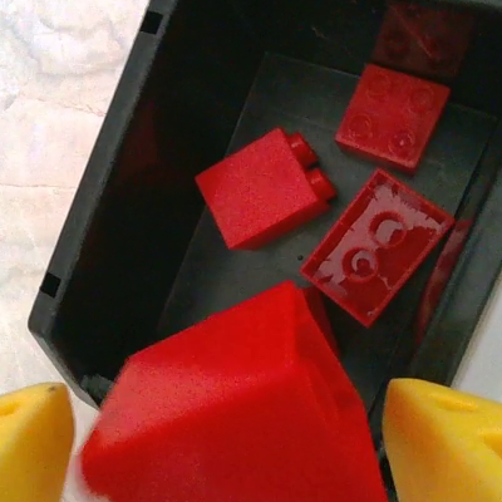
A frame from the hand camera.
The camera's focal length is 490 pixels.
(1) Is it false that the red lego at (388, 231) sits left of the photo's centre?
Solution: yes
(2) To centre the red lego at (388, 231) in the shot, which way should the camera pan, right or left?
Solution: right
